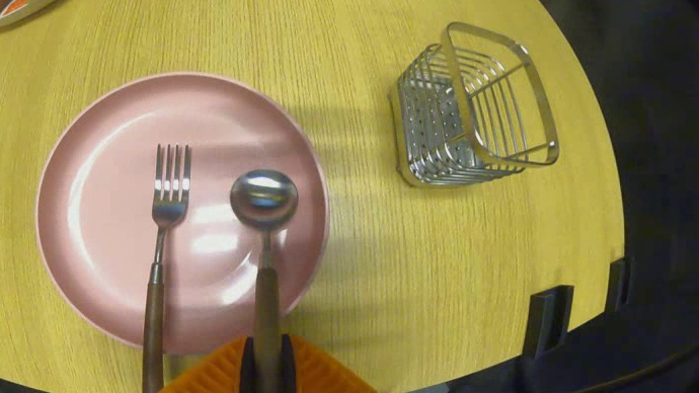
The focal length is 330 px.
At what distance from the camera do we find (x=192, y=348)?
6.46 inches

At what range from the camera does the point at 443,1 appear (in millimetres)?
320

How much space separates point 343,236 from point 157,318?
5.56 inches

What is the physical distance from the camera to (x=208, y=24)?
23.2 cm

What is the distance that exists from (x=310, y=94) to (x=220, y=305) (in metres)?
0.192

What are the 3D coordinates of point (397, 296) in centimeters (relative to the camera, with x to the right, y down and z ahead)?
(3.9, 8.5, 23.7)

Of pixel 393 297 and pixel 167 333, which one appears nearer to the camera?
pixel 167 333

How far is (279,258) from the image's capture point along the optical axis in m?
0.205

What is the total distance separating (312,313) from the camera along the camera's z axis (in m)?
0.217

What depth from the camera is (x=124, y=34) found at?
20.6cm

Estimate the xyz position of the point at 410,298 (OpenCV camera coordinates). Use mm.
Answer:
(51, 88, 239)

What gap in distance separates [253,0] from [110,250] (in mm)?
283

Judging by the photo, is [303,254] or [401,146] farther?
[401,146]

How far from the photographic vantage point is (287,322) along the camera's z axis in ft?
0.689

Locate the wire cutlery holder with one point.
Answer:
[476,105]

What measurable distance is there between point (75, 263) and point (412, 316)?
0.833 ft

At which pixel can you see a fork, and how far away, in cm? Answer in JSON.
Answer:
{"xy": [170, 210], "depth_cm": 18.9}

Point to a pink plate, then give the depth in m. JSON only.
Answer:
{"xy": [102, 168], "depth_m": 0.179}

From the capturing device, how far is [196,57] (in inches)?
8.82

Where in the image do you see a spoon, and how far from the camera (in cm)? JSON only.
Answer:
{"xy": [264, 201], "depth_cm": 19.9}

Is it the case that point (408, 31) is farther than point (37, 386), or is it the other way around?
point (408, 31)
